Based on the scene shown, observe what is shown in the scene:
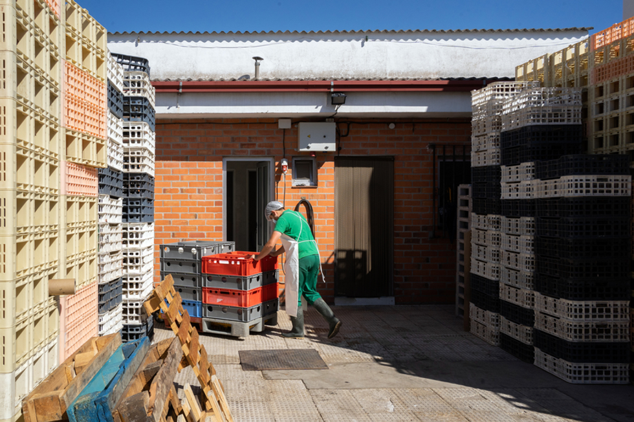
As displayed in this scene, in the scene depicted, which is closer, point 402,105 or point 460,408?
point 460,408

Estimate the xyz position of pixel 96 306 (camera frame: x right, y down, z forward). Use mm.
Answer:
(-1840, 797, 4660)

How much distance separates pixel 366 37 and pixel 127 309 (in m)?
6.94

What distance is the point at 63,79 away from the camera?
149 inches

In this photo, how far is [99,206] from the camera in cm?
514

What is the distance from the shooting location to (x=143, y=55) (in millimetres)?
10758

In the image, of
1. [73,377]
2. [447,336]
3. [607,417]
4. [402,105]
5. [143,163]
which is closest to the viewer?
[73,377]

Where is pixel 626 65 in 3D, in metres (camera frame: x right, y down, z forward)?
(3.29, -1.55, 5.92)

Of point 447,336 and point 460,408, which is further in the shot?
point 447,336

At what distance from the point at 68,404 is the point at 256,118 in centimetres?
750

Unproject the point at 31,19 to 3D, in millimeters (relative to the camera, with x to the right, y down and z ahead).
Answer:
(-1644, -1100, 3211)

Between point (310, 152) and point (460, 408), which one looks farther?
point (310, 152)

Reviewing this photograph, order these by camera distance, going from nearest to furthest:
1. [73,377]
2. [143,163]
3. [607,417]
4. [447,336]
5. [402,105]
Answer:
1. [73,377]
2. [607,417]
3. [143,163]
4. [447,336]
5. [402,105]

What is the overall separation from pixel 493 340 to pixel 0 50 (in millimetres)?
6600

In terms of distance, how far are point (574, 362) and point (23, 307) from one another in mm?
5264

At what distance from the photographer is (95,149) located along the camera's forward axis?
14.4 feet

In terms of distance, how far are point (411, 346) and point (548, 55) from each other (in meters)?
4.24

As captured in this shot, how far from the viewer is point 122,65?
6.57m

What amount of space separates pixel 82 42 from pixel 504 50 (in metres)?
8.97

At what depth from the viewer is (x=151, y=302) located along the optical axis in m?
4.23

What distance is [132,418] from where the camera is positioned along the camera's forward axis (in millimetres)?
2895

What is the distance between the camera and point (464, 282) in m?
8.75

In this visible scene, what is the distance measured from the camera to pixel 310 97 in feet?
31.1
